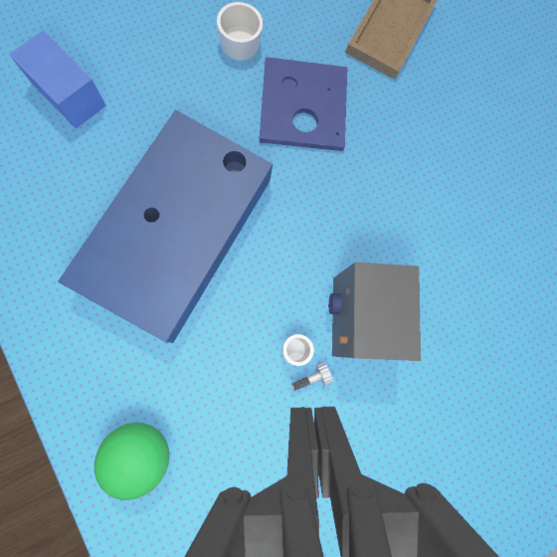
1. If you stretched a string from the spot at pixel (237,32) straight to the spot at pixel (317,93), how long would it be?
5.1 inches.
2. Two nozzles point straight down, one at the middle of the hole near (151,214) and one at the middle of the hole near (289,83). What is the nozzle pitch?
9.3 inches.
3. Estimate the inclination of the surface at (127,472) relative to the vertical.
82°.
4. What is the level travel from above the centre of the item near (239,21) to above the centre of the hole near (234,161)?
7.2 inches.
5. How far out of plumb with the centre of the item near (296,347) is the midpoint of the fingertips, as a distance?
1.7 inches.
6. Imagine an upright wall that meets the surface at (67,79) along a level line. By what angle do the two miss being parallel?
90°.
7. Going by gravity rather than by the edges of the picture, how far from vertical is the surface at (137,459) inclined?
65°.
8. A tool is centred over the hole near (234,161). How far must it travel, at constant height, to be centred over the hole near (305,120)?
4.4 inches.
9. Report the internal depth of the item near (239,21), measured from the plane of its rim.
1.2 inches.
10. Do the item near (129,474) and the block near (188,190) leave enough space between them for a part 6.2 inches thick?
No.
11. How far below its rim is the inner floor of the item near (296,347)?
1.1 inches.
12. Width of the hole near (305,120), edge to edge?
1.2 inches.
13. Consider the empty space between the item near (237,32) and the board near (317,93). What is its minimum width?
0.6 inches.
